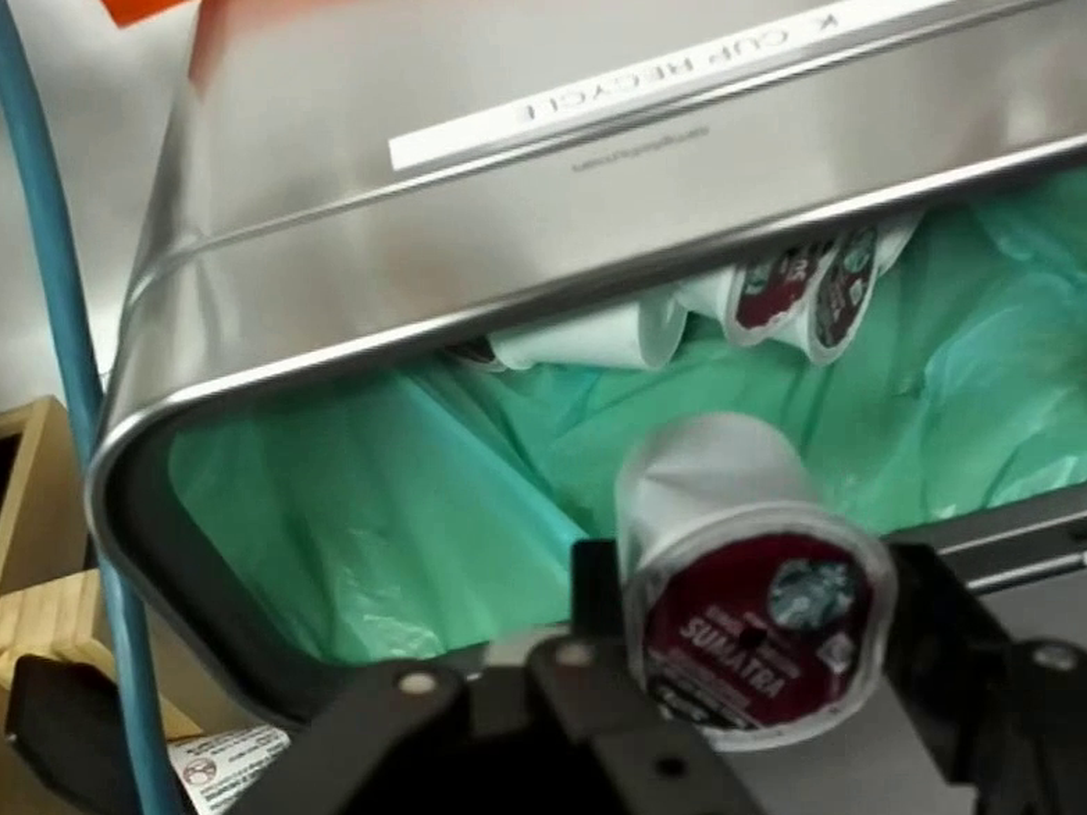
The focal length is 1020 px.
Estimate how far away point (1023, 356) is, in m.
0.267
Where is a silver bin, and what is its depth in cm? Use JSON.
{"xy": [485, 237], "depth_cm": 18.5}
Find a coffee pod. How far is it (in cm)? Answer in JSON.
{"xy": [758, 584], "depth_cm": 14.8}
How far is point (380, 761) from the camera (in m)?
0.104
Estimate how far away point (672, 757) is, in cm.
9.9
